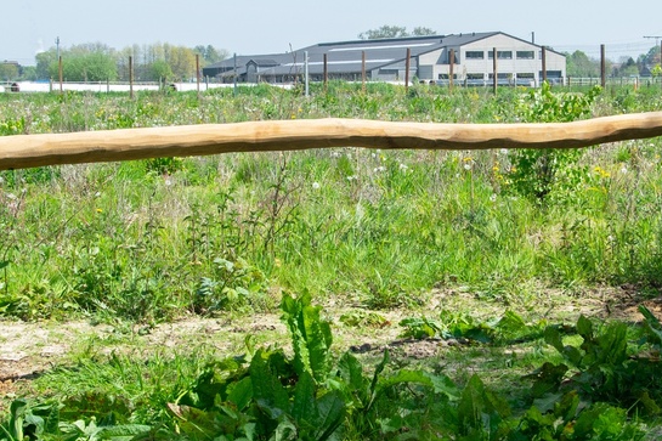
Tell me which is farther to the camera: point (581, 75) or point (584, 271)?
point (581, 75)

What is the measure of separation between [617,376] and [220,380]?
1.45m

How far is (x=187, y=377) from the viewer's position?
3826 millimetres

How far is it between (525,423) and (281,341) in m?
1.99

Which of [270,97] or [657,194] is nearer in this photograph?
[657,194]

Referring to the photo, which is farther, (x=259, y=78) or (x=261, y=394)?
(x=259, y=78)

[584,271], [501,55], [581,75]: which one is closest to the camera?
[584,271]

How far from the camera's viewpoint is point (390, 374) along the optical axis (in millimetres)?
3996

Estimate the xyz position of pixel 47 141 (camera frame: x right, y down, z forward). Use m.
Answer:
(-1.08, -0.30, 3.72)

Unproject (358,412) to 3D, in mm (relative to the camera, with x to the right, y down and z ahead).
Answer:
(96, 637, 3224)

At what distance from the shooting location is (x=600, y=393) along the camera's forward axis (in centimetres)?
353

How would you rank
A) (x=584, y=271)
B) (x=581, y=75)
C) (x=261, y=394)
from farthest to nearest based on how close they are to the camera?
(x=581, y=75)
(x=584, y=271)
(x=261, y=394)

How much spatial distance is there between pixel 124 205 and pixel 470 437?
473 centimetres

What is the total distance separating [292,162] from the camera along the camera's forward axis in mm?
8399

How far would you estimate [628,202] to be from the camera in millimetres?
6982

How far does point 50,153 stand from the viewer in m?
3.74

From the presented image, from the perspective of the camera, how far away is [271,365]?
3463 mm

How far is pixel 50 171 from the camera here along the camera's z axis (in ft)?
28.2

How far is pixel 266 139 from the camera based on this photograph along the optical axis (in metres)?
3.93

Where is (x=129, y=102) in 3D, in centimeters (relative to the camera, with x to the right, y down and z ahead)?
(-402, -237, 1935)

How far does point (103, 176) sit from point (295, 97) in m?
7.01

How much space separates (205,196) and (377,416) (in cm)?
465

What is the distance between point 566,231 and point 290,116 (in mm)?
5888
